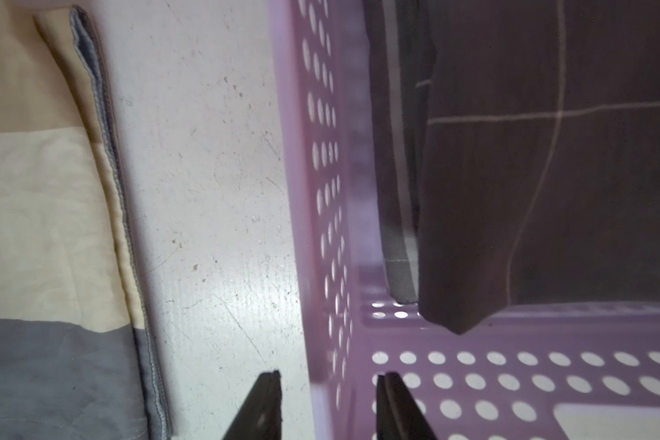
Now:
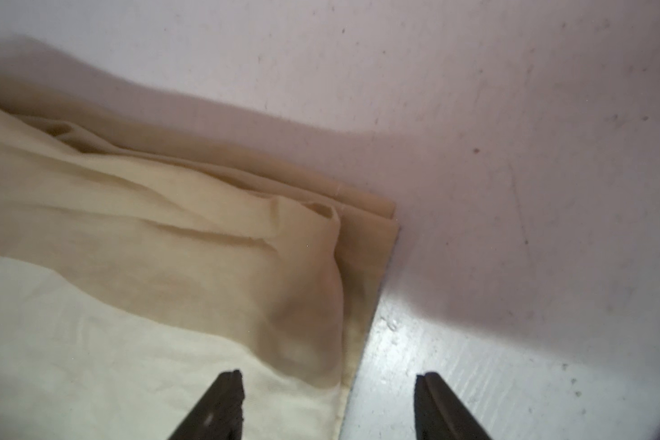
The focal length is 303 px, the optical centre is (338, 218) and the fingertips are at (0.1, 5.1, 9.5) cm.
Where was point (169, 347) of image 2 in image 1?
out of view
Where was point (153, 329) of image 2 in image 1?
out of view
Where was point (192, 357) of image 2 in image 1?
out of view
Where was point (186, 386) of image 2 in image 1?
[3, 177]
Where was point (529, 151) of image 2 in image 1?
out of view
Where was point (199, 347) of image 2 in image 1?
out of view
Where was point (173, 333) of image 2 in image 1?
out of view
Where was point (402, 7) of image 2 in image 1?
out of view
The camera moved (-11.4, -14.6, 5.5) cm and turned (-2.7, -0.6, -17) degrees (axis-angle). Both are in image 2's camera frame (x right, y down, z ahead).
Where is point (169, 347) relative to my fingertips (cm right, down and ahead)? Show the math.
Match in image 1: out of view, so can't triangulate
Depth ≈ 12.4 cm
Right of the camera ≈ -6.9 cm
Down from the camera ≈ 4.9 cm
From the fingertips = (right, down, depth) - fingertips = (-6.9, 4.9, 12.4) - (0.1, 5.1, 9.5) = (-7.0, -0.2, 2.9) cm
Would the fingertips close on that exact spot? no
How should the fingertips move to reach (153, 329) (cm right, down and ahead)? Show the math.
Match in image 1: out of view, so can't triangulate
Depth ≈ 12.3 cm
Right of the camera ≈ -7.5 cm
Down from the camera ≈ 4.2 cm
From the fingertips = (right, down, depth) - fingertips = (-7.5, 4.2, 12.3) - (0.1, 5.1, 9.5) = (-7.6, -0.9, 2.8) cm
Would the fingertips close on that exact spot? no
